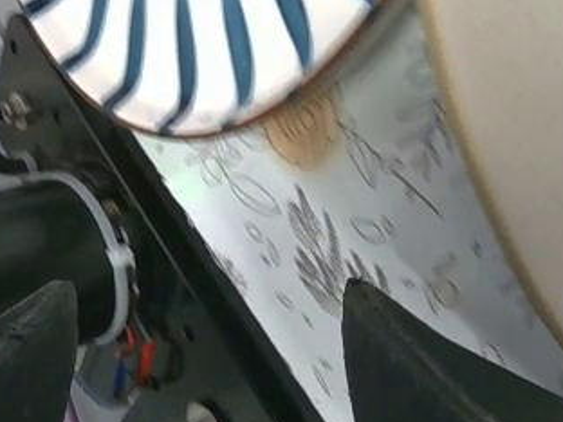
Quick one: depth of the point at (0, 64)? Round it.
It's 29cm away.

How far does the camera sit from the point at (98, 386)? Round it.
30cm.

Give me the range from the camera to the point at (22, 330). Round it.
11cm or so.

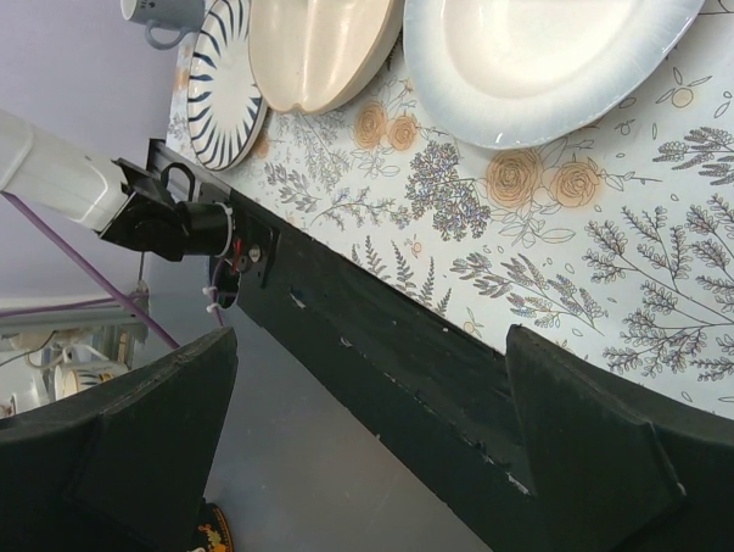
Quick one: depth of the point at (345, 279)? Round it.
It's 43cm away.

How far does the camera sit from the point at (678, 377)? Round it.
23cm.

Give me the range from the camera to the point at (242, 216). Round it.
55cm or so.

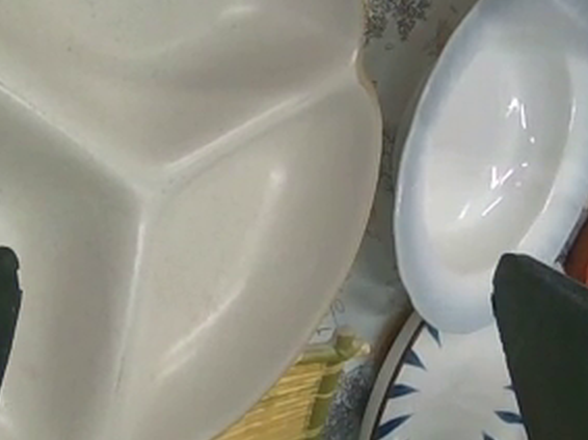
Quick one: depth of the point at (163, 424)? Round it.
It's 28cm away.

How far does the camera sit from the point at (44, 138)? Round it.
22cm.

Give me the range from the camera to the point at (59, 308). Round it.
25cm or so.

